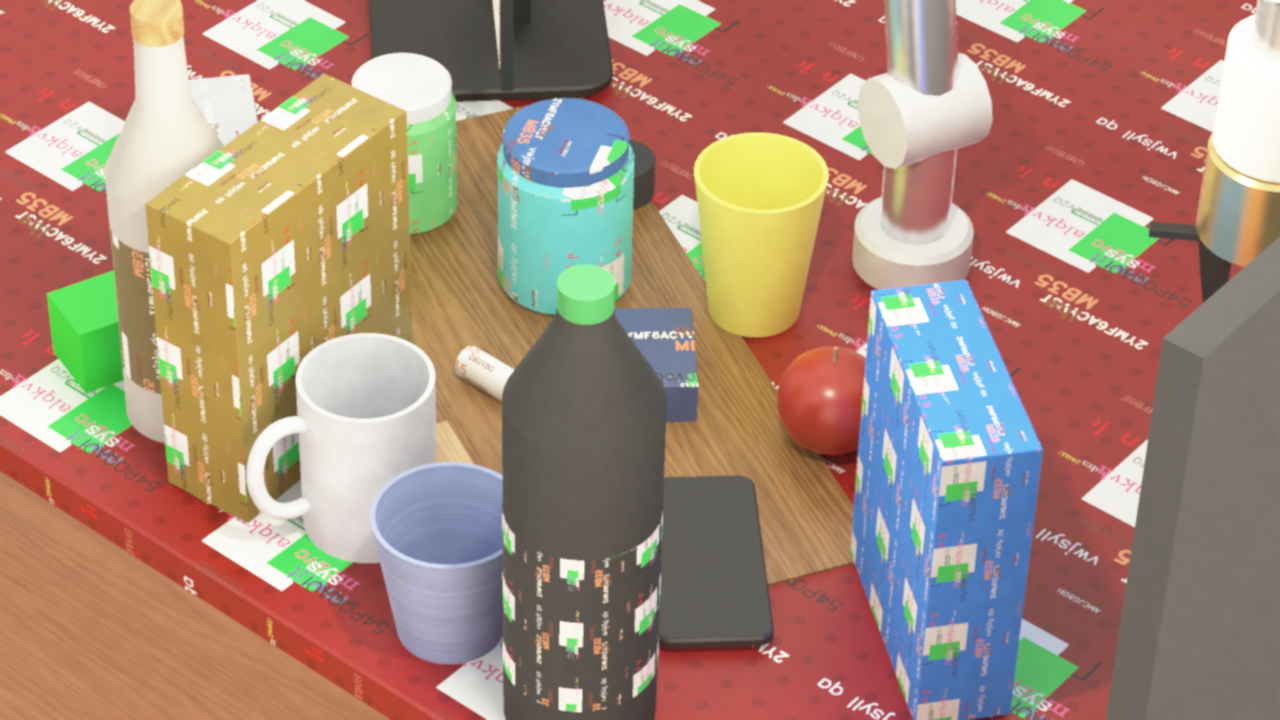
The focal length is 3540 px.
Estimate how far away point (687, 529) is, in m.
2.138
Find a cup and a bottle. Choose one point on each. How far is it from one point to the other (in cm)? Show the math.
Cup: at (431, 536), depth ≈ 208.2 cm
Bottle: at (582, 515), depth ≈ 188.1 cm
Difference in the image plane ≈ 9.4 cm
Depth difference = 208.2 - 188.1 = 20.1 cm
Total distance = sqrt(difference in the image plane^2 + depth difference^2) = sqrt(9.4^2 + 20.1^2) = 22.2 cm
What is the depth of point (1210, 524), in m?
1.565
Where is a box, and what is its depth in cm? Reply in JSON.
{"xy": [944, 500], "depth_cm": 191.4}
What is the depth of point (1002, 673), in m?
2.011
